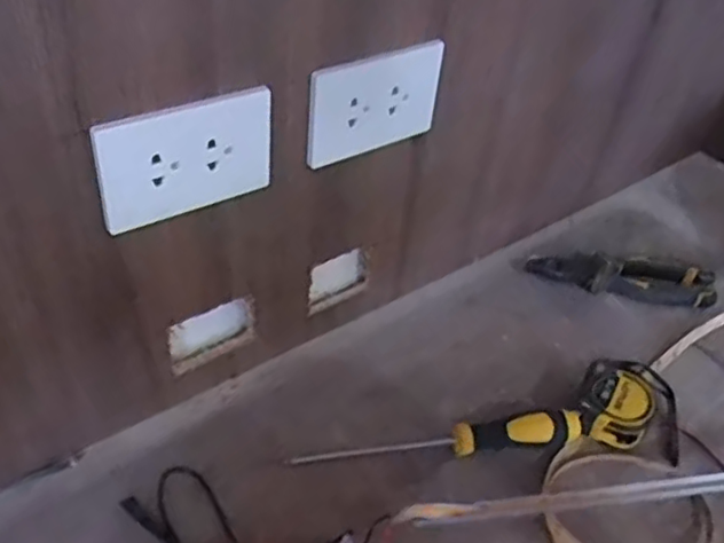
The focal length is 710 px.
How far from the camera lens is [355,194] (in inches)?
23.66

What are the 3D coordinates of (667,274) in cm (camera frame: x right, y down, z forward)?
(34.1, 0.3, 79.6)

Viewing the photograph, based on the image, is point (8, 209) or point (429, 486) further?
point (429, 486)

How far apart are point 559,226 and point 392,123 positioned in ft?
1.317

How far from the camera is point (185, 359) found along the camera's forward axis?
2.007ft

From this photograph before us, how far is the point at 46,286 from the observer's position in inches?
18.41

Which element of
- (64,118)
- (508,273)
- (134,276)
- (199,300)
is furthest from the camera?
(508,273)

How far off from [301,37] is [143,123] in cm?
11.9

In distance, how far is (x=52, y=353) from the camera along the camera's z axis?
50.3 centimetres

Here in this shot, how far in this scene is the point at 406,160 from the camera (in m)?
0.619

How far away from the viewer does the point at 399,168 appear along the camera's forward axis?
0.618 meters

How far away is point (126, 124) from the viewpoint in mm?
427

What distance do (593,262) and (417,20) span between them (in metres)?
0.372

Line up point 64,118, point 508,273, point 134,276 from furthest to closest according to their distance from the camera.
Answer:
1. point 508,273
2. point 134,276
3. point 64,118

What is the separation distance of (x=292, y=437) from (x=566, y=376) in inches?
10.78

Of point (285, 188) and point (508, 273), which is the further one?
point (508, 273)

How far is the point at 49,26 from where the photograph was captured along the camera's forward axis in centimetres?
37.4

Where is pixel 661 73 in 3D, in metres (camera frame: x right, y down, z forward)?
(0.355, -0.234, 0.846)

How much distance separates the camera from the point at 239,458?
1.924 feet

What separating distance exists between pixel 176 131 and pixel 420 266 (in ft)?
1.125

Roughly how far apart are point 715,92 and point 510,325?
463 mm

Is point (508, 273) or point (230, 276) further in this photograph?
point (508, 273)

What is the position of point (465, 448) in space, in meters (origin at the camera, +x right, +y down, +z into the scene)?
(0.086, 0.148, 0.594)
